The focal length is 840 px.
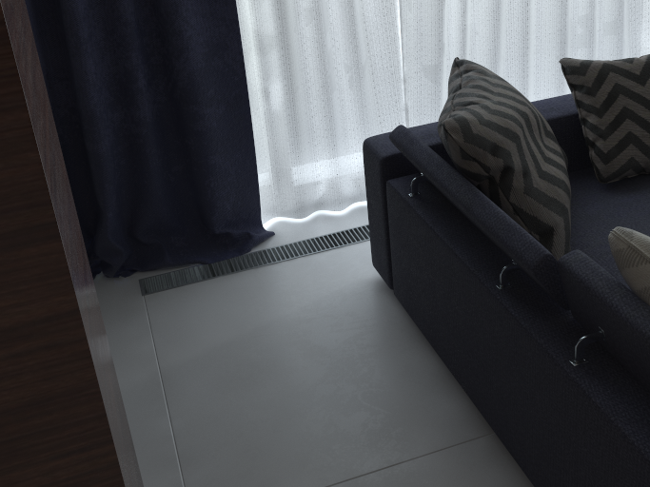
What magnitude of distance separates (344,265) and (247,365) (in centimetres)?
58

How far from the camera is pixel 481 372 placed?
2.09m

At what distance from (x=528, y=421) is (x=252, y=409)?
0.78 metres

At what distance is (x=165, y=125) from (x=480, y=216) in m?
1.37

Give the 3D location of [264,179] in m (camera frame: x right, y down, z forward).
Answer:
(-0.23, -0.24, 3.14)

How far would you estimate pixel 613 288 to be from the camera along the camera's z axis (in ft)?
5.18

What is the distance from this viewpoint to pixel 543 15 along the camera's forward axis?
3.17 m

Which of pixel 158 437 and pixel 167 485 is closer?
pixel 167 485

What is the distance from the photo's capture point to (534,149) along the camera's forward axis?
7.14 feet

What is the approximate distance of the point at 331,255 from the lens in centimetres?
298

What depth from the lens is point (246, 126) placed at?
9.65 feet

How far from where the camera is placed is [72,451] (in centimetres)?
132

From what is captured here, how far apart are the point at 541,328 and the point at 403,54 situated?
60.9 inches

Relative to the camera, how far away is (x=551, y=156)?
2246 mm

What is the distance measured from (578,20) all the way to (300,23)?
1135 millimetres

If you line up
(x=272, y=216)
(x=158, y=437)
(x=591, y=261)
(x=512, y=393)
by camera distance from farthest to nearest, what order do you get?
(x=272, y=216), (x=158, y=437), (x=512, y=393), (x=591, y=261)

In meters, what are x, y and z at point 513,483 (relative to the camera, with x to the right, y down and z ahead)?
(0.44, 0.55, 2.01)

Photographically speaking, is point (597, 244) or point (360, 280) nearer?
point (597, 244)

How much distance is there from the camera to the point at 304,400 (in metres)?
2.33

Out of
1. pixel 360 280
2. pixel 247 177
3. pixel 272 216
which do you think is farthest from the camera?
pixel 272 216

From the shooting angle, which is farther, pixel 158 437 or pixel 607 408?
pixel 158 437

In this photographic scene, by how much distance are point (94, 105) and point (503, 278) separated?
1.47 meters

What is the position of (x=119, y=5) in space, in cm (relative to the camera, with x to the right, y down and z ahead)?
(-64, -74, 259)
